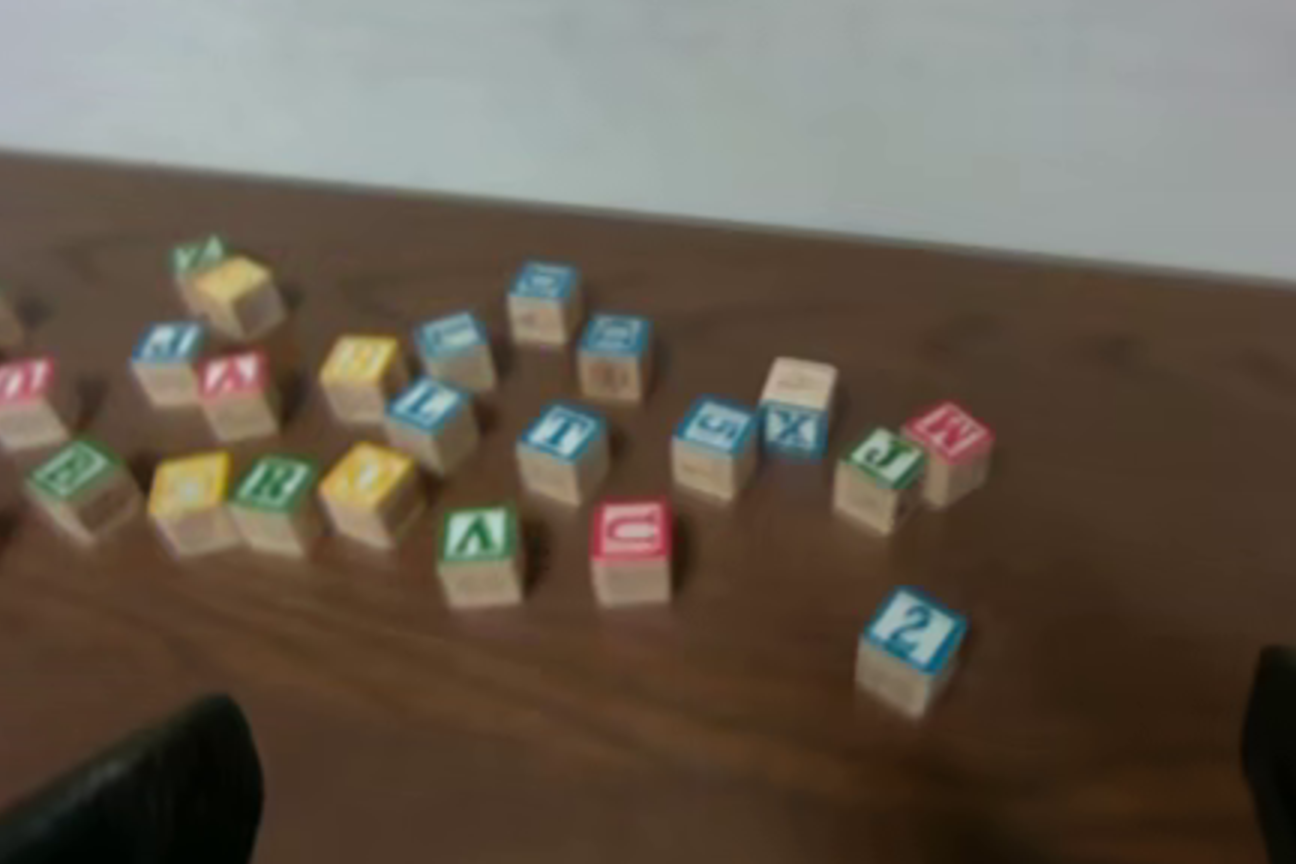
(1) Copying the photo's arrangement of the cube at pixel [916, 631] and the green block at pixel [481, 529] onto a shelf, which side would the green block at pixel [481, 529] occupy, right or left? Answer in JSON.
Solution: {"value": "left"}
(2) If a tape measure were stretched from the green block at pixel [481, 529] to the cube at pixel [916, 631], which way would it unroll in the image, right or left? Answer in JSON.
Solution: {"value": "right"}
